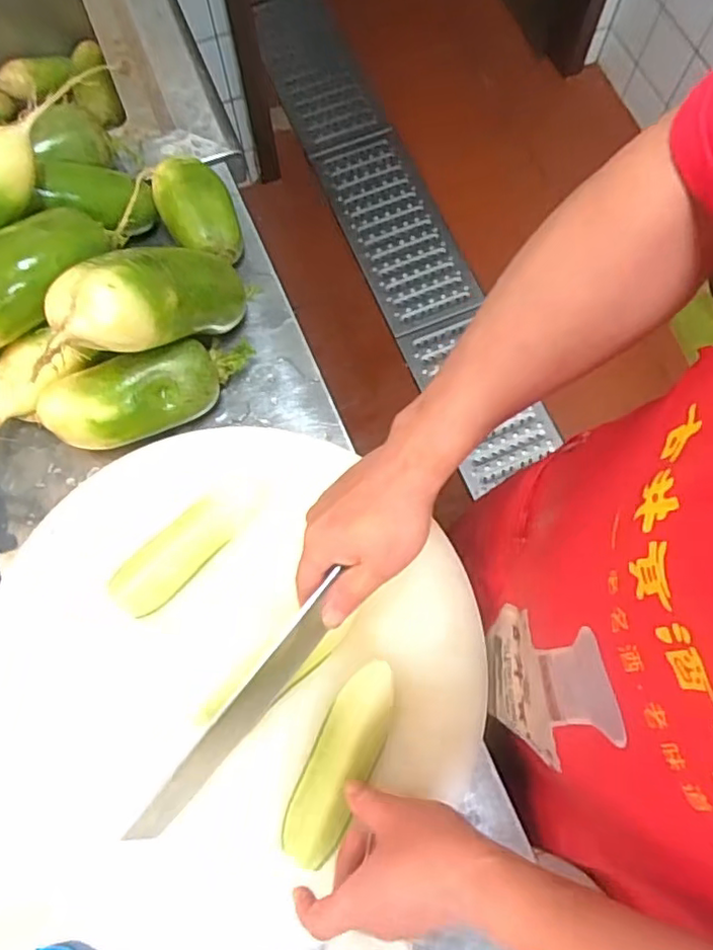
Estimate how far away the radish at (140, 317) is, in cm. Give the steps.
Endpoints: (44, 316), (242, 282)
Actual size: about 17.5 cm
Apparent size = sqrt((242 - 44)^2 + (316 - 282)^2) = 201 px
Focal length: about 640 px
Depth = focal length * actual size / apparent size = 640 * 17.5 / 201 = 55.7 cm
